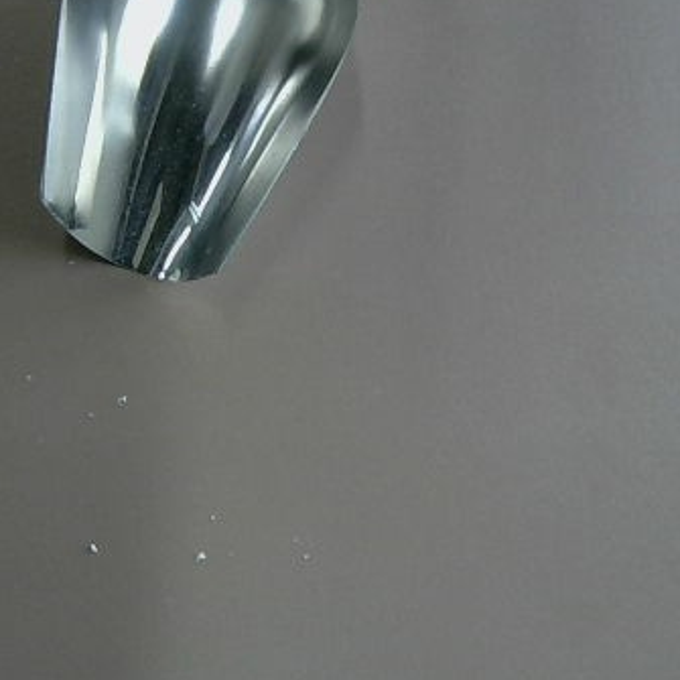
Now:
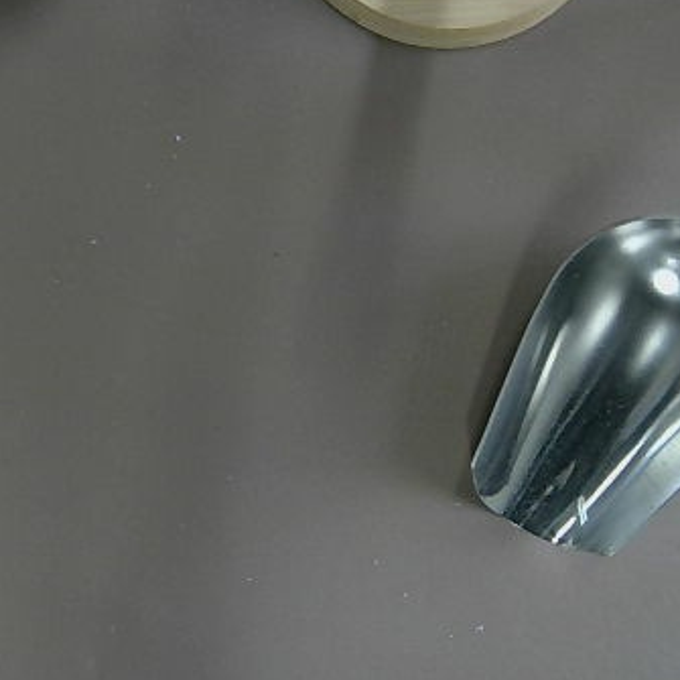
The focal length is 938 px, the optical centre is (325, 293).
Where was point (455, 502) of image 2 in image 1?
[67, 260]
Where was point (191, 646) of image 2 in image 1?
out of view
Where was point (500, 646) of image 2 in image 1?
[150, 416]
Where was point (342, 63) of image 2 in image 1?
out of view
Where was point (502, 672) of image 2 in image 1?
[158, 446]
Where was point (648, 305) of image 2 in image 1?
out of view
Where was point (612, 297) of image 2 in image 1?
out of view
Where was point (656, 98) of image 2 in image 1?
out of view
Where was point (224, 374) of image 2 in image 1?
out of view
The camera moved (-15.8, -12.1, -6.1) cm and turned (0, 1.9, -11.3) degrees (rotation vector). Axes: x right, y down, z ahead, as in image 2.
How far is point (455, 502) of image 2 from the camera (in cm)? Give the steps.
Same point in image 1: (67, 260)
Lens distortion: small
Corrected for the turn = (67, 260) rotated by (0, -1.9, 11.3) degrees = (45, 206)
Disparity in x = 45 - 455 = -410 px
Pixels from centre = 45 - 325 = -280 px
Depth = (focal length · move right - pixels from centre · move ahead) / disparity = (938 · (-15.8) - (-280) · (-6.1)) / (-410) = (-14820.4 - 1708) / (-410) = -16528.4 / (-410) = 40.3 cm
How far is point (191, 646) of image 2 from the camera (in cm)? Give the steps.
Same point in image 1: out of view, so can't triangulate
Depth by eye ≈ 39.9 cm
